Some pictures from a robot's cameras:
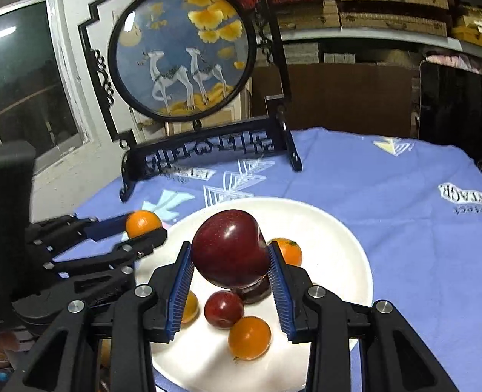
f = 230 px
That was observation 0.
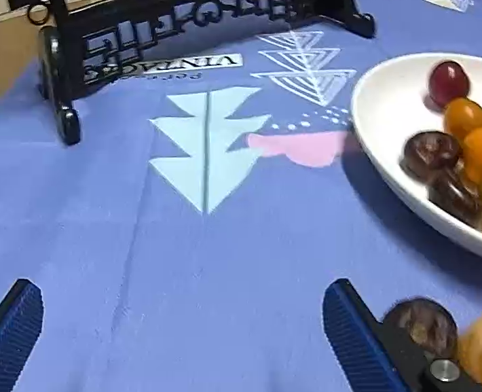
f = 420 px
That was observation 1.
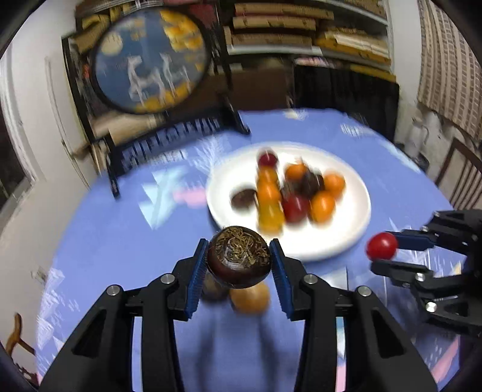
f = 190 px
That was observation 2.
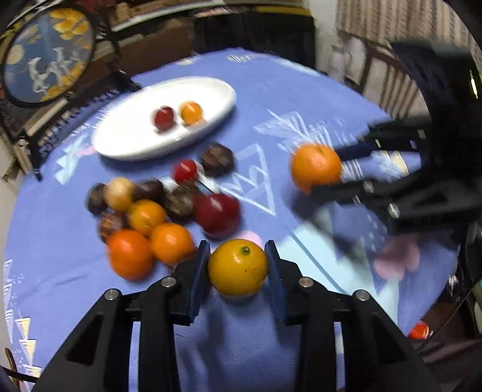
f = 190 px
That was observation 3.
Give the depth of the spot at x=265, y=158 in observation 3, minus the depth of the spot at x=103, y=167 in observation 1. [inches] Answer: -3.2 in
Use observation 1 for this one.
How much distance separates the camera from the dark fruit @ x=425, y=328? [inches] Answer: 6.7 in
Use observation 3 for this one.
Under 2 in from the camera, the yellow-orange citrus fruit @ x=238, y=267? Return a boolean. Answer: false
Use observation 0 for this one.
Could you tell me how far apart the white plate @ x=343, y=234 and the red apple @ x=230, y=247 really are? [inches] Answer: 7.5 in
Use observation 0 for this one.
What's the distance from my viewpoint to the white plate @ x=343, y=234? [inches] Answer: 9.7 in
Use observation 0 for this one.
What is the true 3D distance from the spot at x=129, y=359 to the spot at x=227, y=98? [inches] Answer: 17.7 in
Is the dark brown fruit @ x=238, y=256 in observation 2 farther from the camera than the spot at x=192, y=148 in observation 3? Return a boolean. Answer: false
